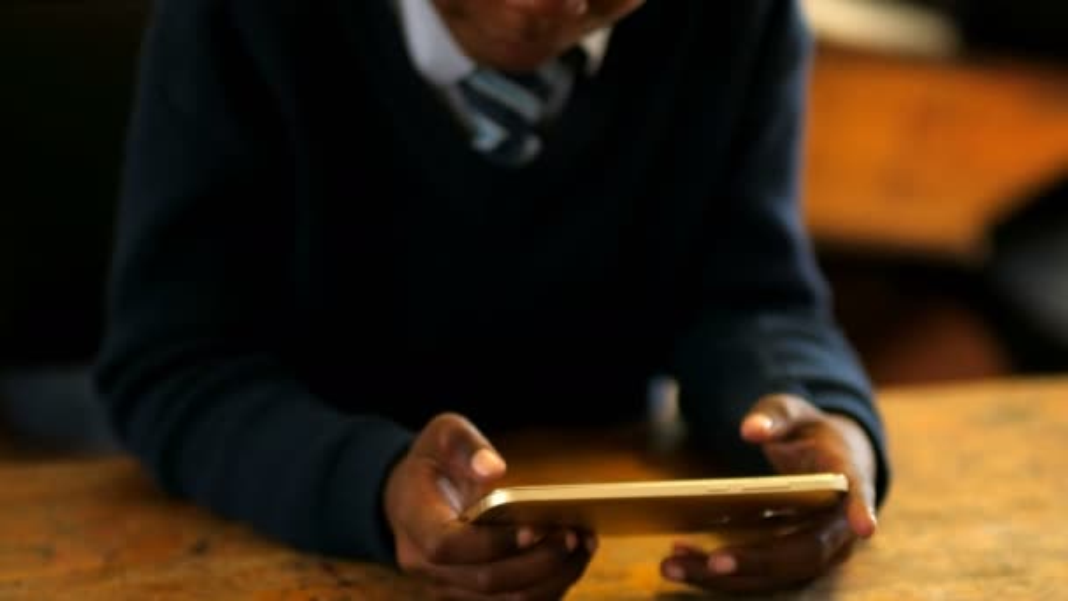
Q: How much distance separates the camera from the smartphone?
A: 84.7 cm
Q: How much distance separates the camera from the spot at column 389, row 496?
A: 92.5 cm
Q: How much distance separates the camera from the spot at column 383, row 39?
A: 102.2 cm
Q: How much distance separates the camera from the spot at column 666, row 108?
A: 109.0 cm
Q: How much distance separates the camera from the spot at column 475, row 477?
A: 88.6 cm
